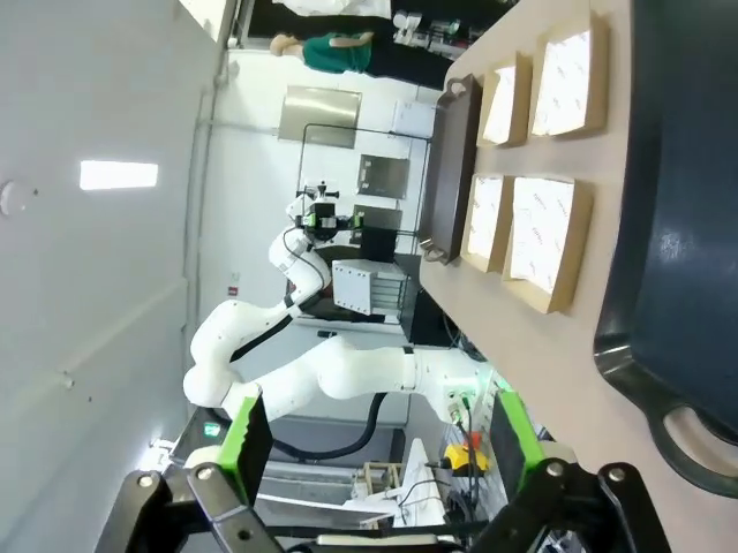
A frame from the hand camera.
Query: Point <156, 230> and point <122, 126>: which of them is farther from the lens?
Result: My answer is point <156, 230>.
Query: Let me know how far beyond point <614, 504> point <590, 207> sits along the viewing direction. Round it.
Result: Around 31 cm, I think.
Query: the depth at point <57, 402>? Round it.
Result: 193 cm or so.
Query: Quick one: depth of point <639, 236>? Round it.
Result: I'd say 30 cm.
